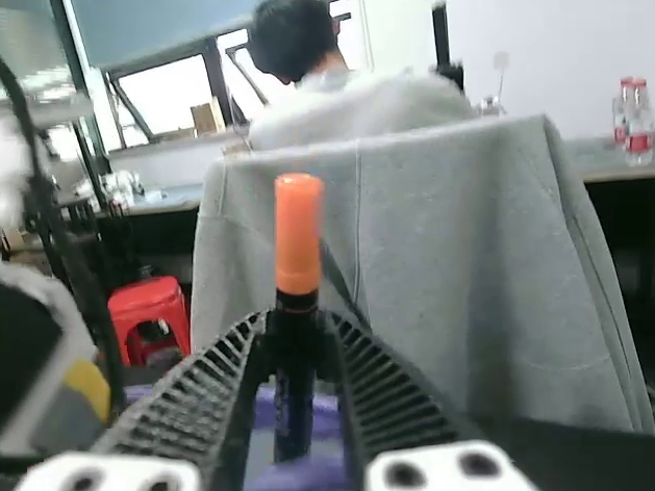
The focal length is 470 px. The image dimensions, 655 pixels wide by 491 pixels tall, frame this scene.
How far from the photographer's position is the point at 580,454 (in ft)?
1.069

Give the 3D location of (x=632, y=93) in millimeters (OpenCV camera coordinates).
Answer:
(905, -453, 1412)

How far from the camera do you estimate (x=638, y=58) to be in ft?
5.230

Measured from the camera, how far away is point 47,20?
2.499m

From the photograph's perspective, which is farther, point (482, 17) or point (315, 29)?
point (482, 17)

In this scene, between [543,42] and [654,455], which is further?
[543,42]

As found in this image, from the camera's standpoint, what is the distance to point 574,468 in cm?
31.7

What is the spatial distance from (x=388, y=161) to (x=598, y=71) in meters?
1.578

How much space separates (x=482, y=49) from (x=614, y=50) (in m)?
0.439

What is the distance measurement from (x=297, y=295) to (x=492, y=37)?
1937mm

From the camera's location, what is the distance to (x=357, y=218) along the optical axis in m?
0.484

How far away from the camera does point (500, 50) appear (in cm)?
177.6

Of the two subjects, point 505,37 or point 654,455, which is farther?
point 505,37

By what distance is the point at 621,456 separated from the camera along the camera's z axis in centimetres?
31.6

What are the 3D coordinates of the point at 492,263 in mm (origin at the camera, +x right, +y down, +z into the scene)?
(161, 18, 467)

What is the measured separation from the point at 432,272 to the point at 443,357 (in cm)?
8.8

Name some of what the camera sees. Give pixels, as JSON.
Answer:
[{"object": "marker", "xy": [298, 246]}]

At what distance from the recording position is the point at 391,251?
47.5 centimetres
